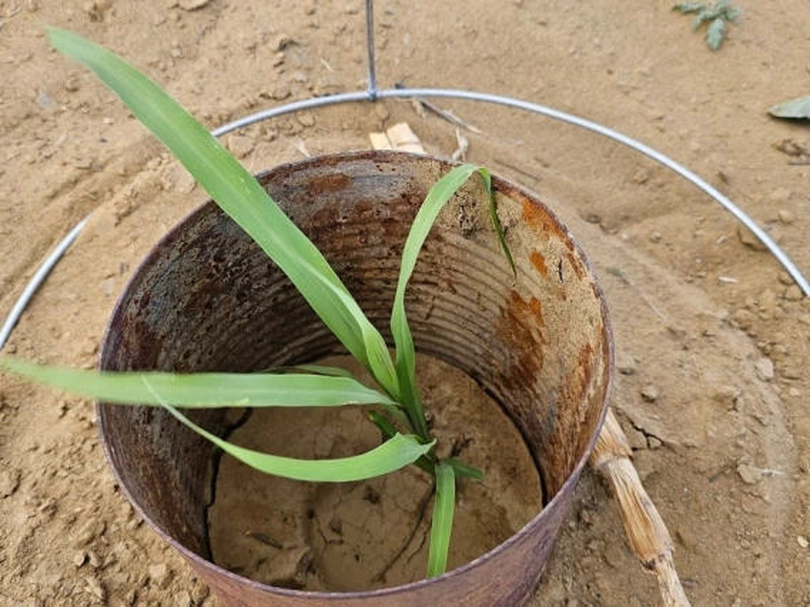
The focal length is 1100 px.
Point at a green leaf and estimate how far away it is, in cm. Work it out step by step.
Position in the image: (237, 200)
Endpoints: (54, 29), (397, 393)
Size in the image = √((397 - 54)² + (393 - 29)²) = 500 px
True size ≈ 16.0 cm
Depth = focal length × true size / size in the image = 1100 × 16.0 / 500 = 35.2 cm
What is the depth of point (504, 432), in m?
0.494
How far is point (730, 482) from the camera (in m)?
0.463
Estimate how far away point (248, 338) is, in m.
0.461
